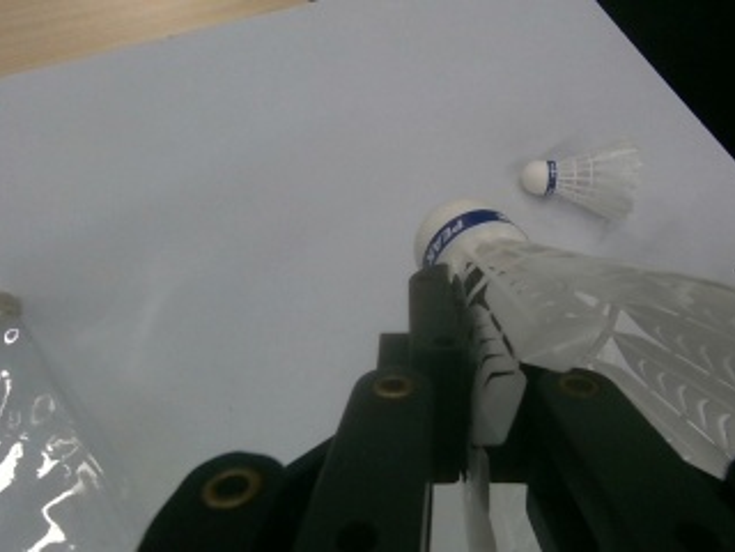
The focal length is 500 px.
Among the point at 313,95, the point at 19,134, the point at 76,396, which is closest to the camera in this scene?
the point at 76,396

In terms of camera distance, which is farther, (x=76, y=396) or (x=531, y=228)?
(x=531, y=228)

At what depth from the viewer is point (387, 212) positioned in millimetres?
346

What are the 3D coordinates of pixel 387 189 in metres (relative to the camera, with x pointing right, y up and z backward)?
(0.014, 0.061, -0.353)

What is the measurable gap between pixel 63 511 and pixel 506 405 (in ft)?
0.839

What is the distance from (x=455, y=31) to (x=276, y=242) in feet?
0.841

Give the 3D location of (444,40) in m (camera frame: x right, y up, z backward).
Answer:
(0.066, 0.200, -0.418)

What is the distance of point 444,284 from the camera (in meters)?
0.098

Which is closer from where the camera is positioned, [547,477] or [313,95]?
[547,477]

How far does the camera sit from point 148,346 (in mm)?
282

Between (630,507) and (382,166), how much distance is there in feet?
1.076

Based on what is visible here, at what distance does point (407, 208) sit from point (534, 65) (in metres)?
0.202

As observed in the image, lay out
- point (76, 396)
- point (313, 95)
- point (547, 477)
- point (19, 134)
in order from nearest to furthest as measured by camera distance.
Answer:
point (547, 477), point (76, 396), point (19, 134), point (313, 95)

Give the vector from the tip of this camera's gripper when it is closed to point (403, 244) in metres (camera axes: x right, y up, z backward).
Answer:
(0.006, 0.029, -0.228)

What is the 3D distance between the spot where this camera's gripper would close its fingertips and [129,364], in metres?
0.223

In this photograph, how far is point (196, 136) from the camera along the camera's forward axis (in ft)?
1.097

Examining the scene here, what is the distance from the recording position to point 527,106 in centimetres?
41.3

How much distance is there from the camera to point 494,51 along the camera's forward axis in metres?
0.428

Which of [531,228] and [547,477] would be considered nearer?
[547,477]

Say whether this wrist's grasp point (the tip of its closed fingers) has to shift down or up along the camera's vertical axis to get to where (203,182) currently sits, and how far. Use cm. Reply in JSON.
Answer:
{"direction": "up", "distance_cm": 6.6}

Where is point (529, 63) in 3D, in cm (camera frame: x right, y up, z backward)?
(14.5, 19.0, -43.2)

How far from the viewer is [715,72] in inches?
21.32

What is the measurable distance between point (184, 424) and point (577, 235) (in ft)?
0.989

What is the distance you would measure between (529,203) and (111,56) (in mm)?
308

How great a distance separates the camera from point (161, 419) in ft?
0.887

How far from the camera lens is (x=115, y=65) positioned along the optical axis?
1.113ft

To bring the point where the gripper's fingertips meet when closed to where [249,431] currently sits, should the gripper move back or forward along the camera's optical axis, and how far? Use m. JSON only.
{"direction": "forward", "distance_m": 0.165}
